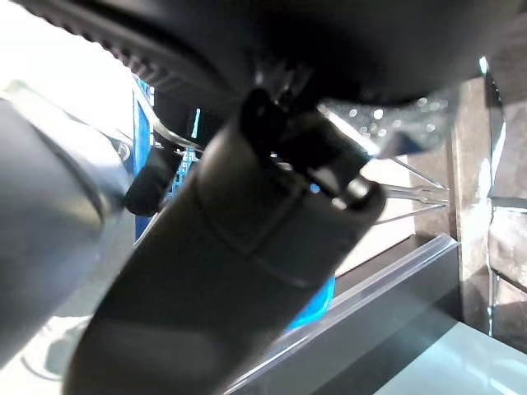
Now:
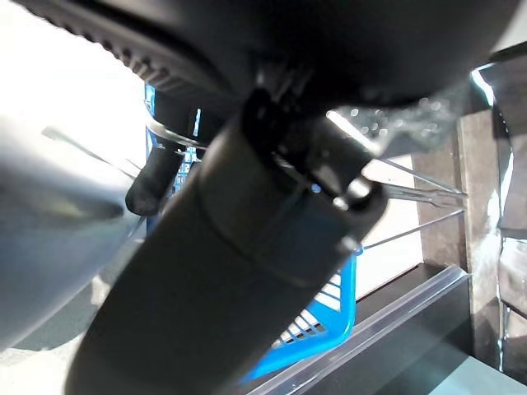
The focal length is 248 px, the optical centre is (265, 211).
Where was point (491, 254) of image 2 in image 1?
[481, 223]
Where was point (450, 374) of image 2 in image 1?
[439, 339]
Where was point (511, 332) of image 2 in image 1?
[501, 299]
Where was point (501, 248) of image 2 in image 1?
[492, 217]
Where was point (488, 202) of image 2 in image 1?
[479, 172]
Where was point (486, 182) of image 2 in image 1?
[477, 151]
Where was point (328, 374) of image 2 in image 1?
[318, 334]
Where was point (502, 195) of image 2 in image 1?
[493, 164]
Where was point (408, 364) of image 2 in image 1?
[396, 327]
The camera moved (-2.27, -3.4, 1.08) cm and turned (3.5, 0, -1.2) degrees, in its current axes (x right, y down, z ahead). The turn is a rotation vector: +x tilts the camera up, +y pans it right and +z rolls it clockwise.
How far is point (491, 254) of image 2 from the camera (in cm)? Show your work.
Same point in image 1: (481, 223)
Lens distortion: small
Without the rotation = (481, 223) rotated by (-3.5, 0, 1.2) degrees = (482, 243)
Shift in y = 243 - 254 = -11 px
Pixels from centre = 243 - 211 = 32 px
Depth = (focal length * move down - pixels from centre * move ahead) / shift = (248 * (-3.4) - 32 * 1.08) / (-11) = (-843.2 - 34.56) / (-11) = -877.76 / (-11) = 79.8 cm
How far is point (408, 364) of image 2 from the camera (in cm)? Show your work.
Same point in image 1: (396, 327)
Lens distortion: small
Without the rotation = (396, 327) rotated by (-3.5, 0, 1.2) degrees = (397, 349)
Shift in y = 349 - 364 = -15 px
Pixels from centre = 349 - 211 = 138 px
Depth = (focal length * move down - pixels from centre * move ahead) / shift = (248 * (-3.4) - 138 * 1.08) / (-15) = (-843.2 - 149.04) / (-15) = -992.24 / (-15) = 66.1 cm
